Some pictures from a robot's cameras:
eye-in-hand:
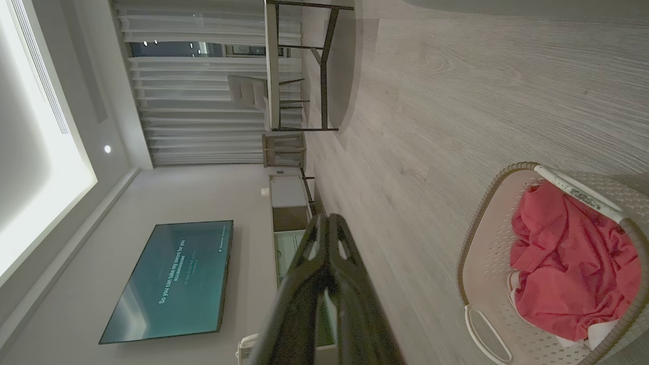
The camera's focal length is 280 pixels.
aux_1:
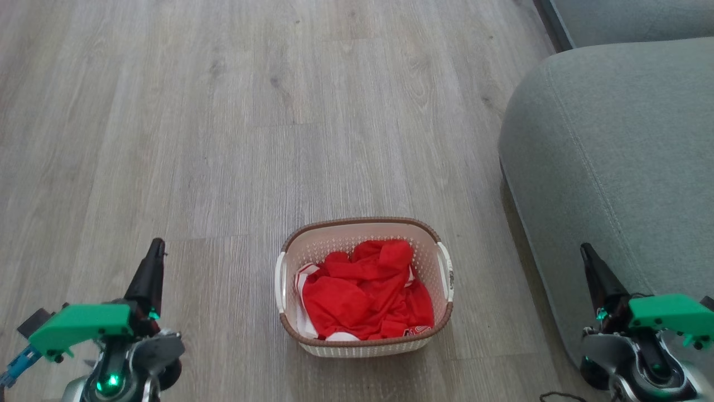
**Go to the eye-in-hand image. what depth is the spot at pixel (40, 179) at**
around 9.0 ft

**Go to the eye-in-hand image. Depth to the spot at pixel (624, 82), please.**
around 1.2 ft

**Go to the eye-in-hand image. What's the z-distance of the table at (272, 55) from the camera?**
around 5.3 ft

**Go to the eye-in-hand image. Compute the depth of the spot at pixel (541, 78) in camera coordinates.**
around 1.6 ft

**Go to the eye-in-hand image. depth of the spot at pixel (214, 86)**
around 12.8 ft

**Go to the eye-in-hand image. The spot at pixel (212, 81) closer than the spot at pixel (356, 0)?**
no

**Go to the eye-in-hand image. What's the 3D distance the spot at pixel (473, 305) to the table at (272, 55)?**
around 5.1 ft

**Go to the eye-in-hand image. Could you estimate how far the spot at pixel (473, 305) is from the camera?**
around 1.6 ft

